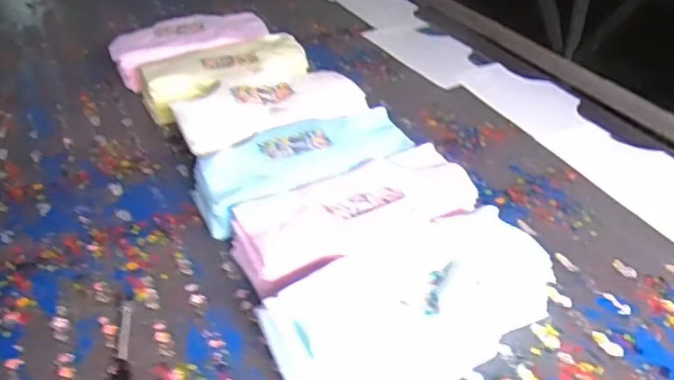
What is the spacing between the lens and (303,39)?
125.0 cm

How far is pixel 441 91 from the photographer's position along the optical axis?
1.077 meters

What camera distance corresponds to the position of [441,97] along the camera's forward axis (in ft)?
3.481

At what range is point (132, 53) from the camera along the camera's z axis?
41.56 inches

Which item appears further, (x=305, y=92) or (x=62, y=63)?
(x=62, y=63)

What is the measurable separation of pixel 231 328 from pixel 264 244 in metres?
0.099

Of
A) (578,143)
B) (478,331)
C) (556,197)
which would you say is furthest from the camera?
(578,143)

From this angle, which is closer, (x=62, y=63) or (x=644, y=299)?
(x=644, y=299)

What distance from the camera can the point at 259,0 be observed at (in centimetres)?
145.4

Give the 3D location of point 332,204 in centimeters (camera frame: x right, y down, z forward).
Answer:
(-0.5, 1.7, 71.2)

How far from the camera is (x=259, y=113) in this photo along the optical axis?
0.923m

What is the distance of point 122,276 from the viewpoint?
0.732 m

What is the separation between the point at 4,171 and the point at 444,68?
2.524 ft

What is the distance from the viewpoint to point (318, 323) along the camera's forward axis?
0.594m

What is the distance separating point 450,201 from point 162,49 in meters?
0.608

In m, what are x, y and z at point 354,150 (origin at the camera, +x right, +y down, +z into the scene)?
(0.024, -0.054, 0.832)

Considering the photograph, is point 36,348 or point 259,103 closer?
point 36,348

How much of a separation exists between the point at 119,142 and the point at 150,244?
0.247 metres

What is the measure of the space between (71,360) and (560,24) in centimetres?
177.9

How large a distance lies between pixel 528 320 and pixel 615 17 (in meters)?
1.436

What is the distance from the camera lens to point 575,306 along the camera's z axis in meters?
0.675

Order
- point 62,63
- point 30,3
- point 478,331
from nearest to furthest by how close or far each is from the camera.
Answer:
point 478,331, point 62,63, point 30,3

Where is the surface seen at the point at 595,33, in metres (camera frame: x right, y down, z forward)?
(0.789, -0.475, 1.835)
